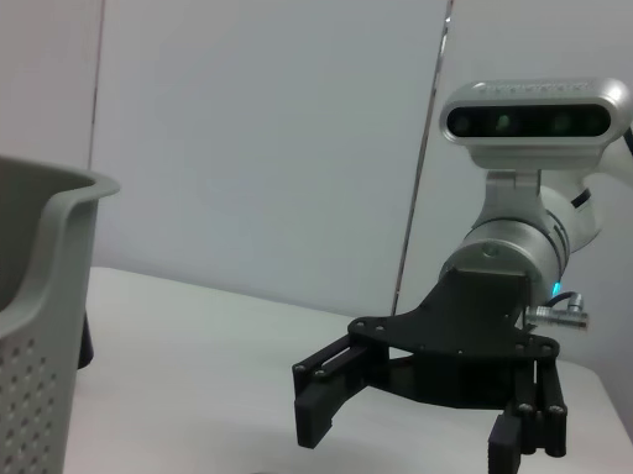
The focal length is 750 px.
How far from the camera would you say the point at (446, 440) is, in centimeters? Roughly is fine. Looking through the camera, the point at (446, 440) is about 58 cm away.
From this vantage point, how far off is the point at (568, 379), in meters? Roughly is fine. Looking through the camera, the point at (568, 379) is about 0.77 m away.
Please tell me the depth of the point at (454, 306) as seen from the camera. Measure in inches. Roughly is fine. Along the camera's viewing axis, the point at (454, 306) is 15 in out.
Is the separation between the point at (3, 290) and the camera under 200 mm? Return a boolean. False
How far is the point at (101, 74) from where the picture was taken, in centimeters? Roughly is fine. The depth of the point at (101, 74) is 90 cm.
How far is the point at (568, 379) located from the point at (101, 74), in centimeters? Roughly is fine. A string stretched from the point at (568, 379) to the point at (101, 74) would measure 62 cm.
